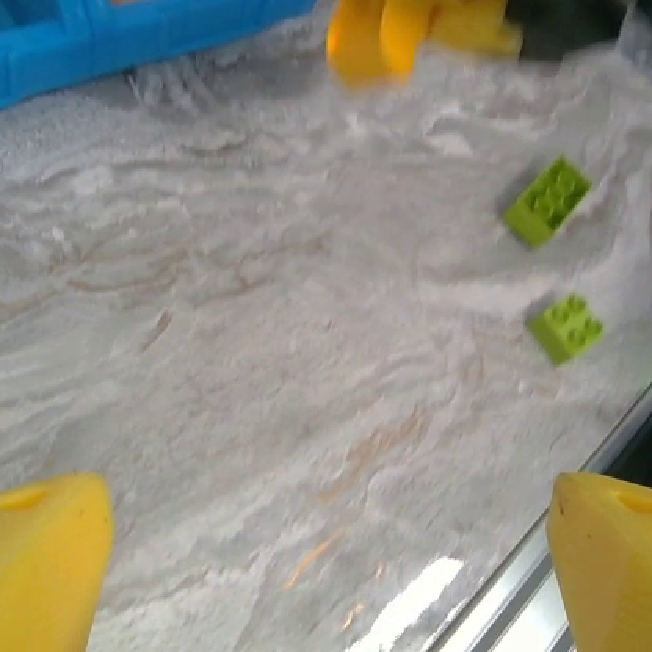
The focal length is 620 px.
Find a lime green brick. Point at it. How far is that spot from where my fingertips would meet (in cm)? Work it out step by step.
Where the fingertips would meet: at (329, 508), depth ≈ 9.3 cm
Lime green brick: at (555, 193), depth ≈ 40.5 cm
Forward = object depth - fingertip depth = 40.5 - 9.3 = 31.2 cm
Right of the fingertips ≈ 15.3 cm
Down from the fingertips ≈ -9.0 cm
Total distance = √(forward² + right² + down²) = √(31.2² + 15.3² + (-9.0)²) = 35.9 cm
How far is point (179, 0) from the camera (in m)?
0.330
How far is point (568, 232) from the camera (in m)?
0.419
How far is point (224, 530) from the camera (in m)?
0.276
